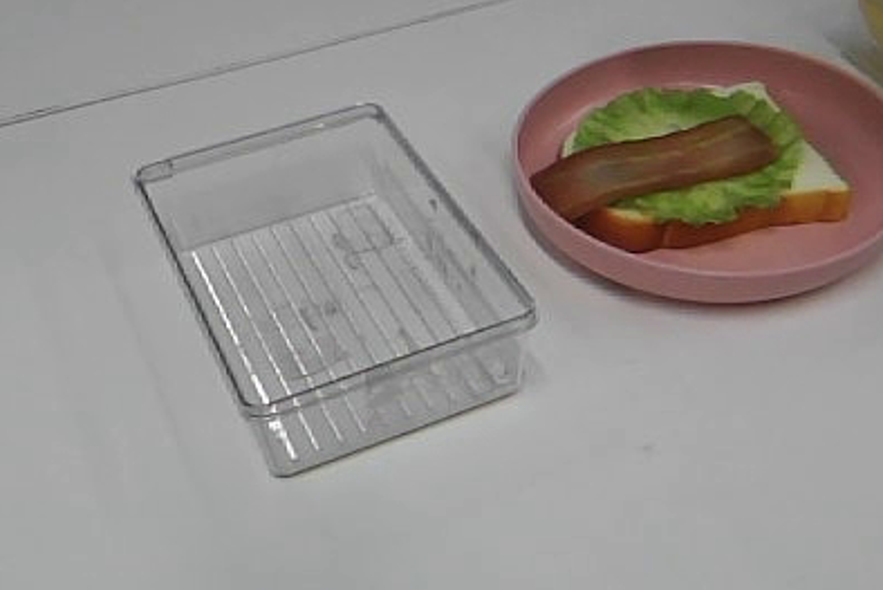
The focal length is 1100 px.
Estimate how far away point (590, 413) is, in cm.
49.7
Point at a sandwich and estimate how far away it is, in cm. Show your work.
Pixel: (666, 167)
Opposite edges: (532, 182), (819, 150)
Span in the image = √((819 − 532)² + (182 − 150)²) = 289 px
Actual span ≈ 15.1 cm
Distance = focal length × actual span / span in the image = 1100 × 15.1 / 289 = 57.5 cm
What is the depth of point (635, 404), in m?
0.499
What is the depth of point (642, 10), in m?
0.738
